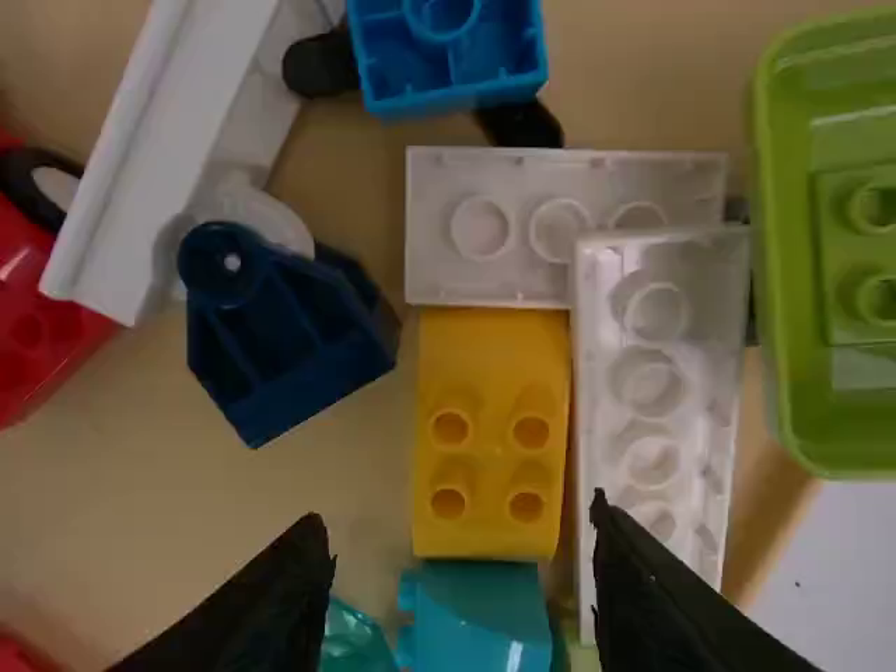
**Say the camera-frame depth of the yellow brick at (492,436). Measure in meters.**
The yellow brick at (492,436) sits about 0.114 meters away.

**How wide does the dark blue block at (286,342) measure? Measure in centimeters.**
Close to 3.2 centimeters.

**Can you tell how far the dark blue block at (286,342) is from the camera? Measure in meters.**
I'd say 0.098 meters.

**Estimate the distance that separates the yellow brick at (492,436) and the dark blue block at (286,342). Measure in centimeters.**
Around 4.6 centimeters.

